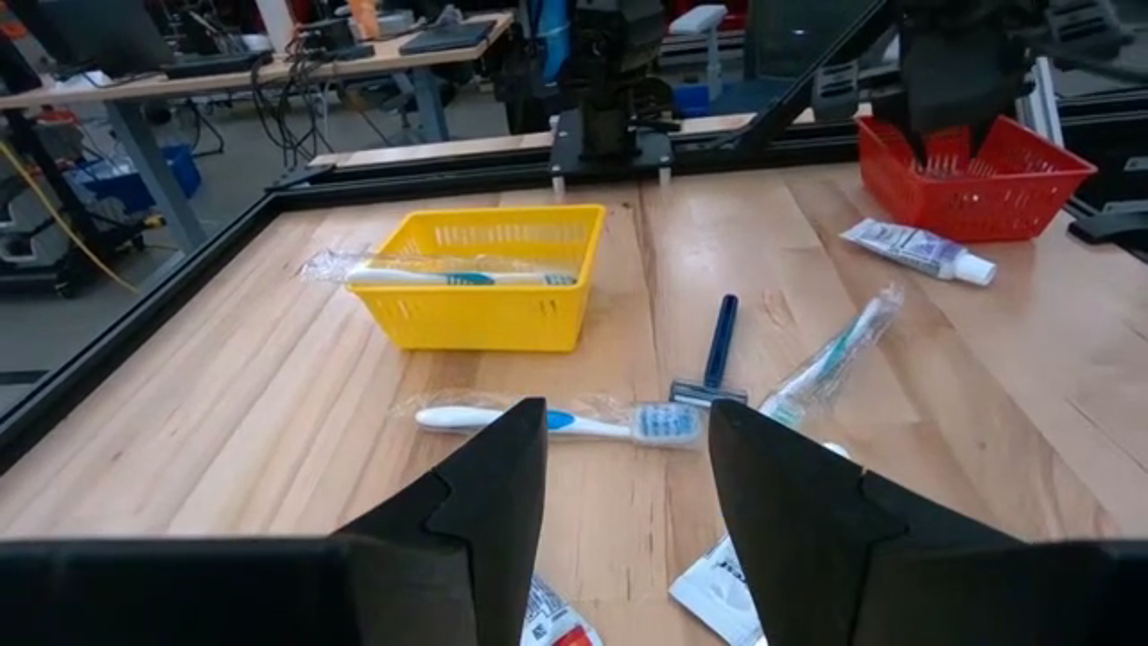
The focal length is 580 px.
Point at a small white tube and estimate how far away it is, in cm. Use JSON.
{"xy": [915, 248], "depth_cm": 40.3}
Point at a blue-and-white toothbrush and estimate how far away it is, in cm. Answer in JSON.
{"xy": [668, 422], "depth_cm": 29.6}
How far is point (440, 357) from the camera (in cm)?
38.2
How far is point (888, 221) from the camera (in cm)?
46.6
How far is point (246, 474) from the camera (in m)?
0.315
